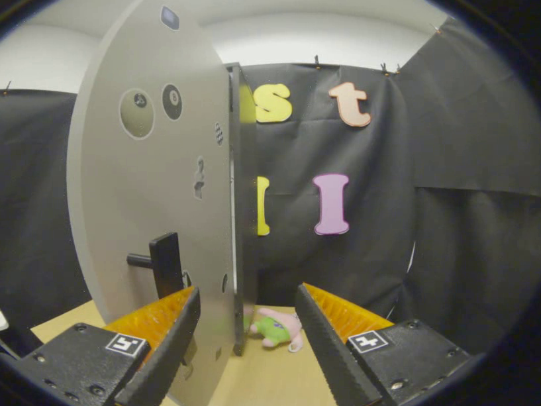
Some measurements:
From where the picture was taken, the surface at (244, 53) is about 104.3 cm away.
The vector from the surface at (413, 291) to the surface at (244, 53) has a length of 180.8 cm.
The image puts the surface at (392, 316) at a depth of 91.4 cm.
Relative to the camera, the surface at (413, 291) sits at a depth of 83.8 cm.
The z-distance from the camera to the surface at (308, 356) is 54.4 cm.
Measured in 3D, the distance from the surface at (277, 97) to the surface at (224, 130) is 72.4 cm.
